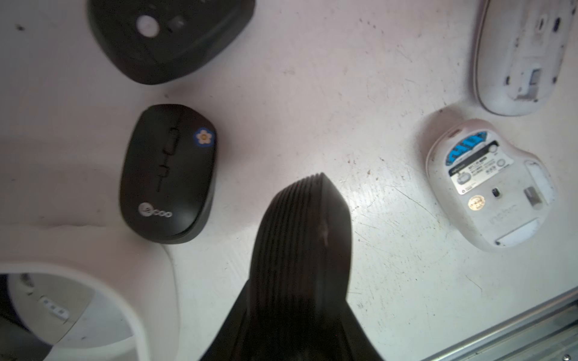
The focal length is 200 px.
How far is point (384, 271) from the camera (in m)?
0.20
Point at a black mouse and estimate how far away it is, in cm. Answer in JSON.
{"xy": [167, 181], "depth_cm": 13.6}
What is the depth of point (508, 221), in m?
0.16
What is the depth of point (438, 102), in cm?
16.7
